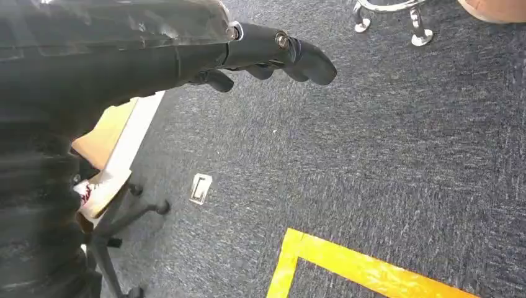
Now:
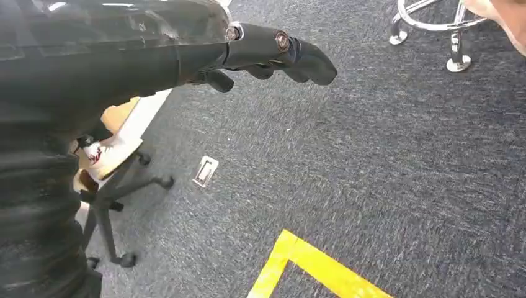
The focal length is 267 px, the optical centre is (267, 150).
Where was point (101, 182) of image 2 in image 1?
[95, 220]
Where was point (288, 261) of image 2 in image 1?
[298, 258]
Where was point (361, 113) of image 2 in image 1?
[341, 101]
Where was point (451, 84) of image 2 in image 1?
[419, 58]
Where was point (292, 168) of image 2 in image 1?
[285, 167]
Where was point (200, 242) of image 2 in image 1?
[206, 260]
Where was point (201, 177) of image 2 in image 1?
[197, 195]
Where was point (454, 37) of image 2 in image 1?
[413, 14]
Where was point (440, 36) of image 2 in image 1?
[401, 16]
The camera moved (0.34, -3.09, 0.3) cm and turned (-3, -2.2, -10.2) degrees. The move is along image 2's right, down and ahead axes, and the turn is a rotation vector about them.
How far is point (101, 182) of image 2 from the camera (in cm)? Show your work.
In image 1: (95, 220)
Lens distortion: small
With the camera's turn undone = (95, 220) rotated by (3, 2.2, 10.2) degrees = (103, 174)
Disparity in y = 174 - 182 = -8 px, too small to triangulate
Depth by eye: about 118.3 cm
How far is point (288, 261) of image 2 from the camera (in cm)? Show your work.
In image 1: (298, 258)
Lens distortion: small
With the camera's turn undone = (298, 258) rotated by (3, 2.2, 10.2) degrees = (290, 247)
Disparity in y = 247 - 261 = -14 px
Pixels from centre = 247 - 150 = 97 px
Depth = (focal length * move down - pixels from centre * move ahead) / disparity = (267 * (-3.09) - 97 * 0.3) / (-14) = (-825.03 - 29.1) / (-14) = -854.13 / (-14) = 61.0 cm
